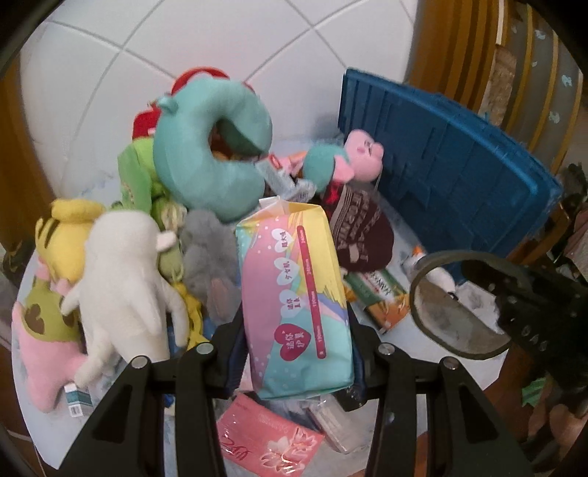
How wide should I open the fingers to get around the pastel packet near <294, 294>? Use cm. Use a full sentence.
The real-world width of the pastel packet near <294, 294> is close to 4.3 cm.
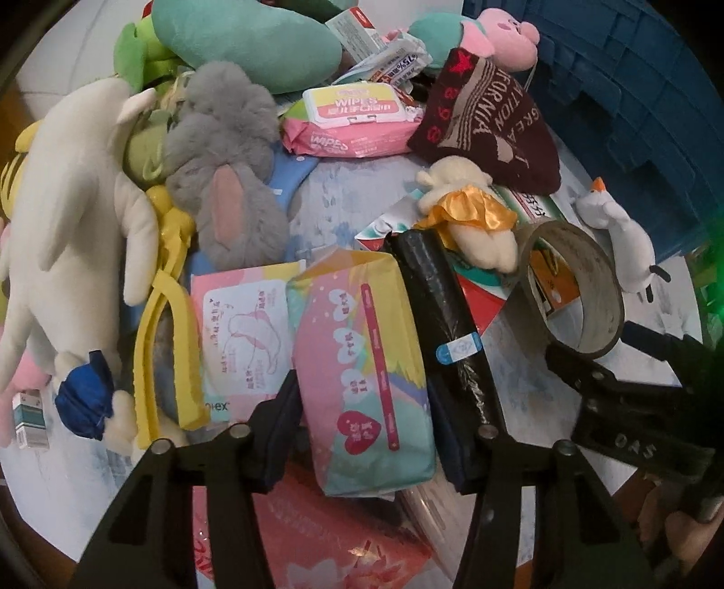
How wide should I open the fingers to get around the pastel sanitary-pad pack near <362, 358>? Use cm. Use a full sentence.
The real-world width of the pastel sanitary-pad pack near <362, 358> is close to 4.4 cm.
